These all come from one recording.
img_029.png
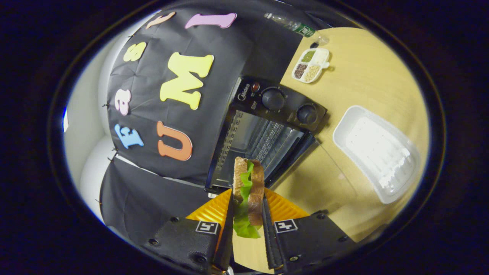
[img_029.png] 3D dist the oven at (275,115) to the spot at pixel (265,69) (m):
0.501
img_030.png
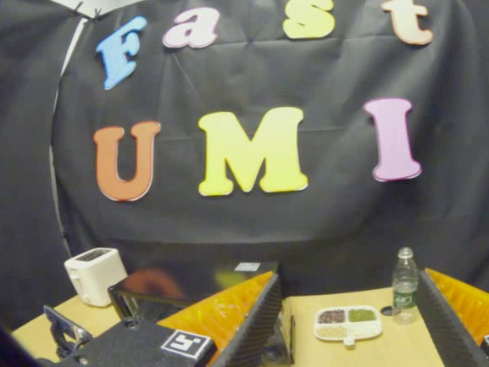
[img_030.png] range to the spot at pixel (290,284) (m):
0.862
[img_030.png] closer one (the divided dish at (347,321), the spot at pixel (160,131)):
divided dish at (347,321)
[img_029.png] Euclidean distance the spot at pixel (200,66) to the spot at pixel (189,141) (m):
0.537
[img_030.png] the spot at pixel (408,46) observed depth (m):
0.747
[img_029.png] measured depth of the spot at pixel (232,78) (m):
0.561
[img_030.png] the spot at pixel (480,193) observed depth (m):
0.664
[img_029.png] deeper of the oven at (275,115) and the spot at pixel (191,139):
spot at pixel (191,139)
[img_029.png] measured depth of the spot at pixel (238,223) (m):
0.100
